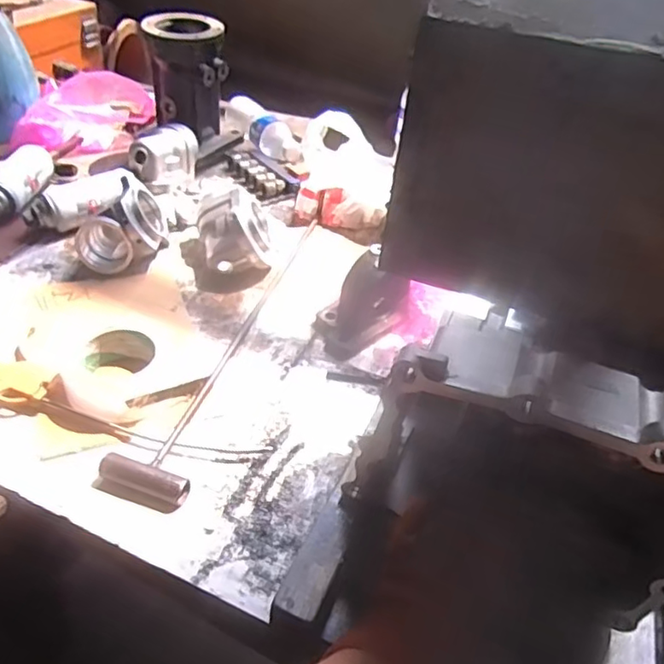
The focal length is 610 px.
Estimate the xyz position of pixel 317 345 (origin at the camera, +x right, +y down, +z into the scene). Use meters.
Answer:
(-0.019, 0.017, 0.746)

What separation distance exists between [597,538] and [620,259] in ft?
1.095

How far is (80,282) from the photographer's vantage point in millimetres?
801

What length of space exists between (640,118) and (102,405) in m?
0.550

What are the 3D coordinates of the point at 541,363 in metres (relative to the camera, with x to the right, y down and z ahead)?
(0.142, 0.022, 0.421)

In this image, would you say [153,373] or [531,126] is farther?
[153,373]

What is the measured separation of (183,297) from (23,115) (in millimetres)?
508

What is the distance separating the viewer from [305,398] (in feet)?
2.214

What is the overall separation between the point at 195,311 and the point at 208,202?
165mm

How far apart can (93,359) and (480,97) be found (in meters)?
0.541

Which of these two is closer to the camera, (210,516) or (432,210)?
(432,210)

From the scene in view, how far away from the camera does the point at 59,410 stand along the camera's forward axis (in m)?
0.620

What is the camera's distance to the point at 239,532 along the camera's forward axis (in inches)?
21.33

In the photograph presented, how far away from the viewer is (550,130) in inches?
8.58

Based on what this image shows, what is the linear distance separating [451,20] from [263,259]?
65.3 centimetres

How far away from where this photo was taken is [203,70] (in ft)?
3.207

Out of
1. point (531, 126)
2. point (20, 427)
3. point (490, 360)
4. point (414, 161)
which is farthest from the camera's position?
point (20, 427)

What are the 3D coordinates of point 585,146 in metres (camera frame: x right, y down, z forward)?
(0.087, -0.064, 0.218)

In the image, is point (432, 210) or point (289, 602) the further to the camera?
point (289, 602)

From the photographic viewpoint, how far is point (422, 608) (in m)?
0.512

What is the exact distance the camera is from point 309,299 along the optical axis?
2.626 ft

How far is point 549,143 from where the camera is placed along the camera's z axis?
221mm

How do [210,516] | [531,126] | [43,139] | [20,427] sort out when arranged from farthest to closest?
[43,139]
[20,427]
[210,516]
[531,126]
